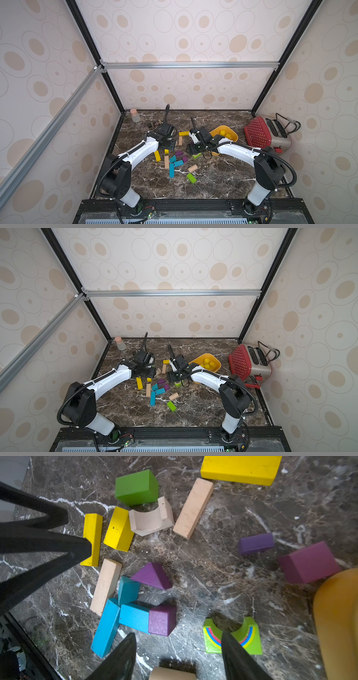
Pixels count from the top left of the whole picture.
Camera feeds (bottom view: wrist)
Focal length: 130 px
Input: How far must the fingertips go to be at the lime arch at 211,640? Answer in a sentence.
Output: The lime arch at 211,640 is located 6.6cm from the end effector's fingertips.
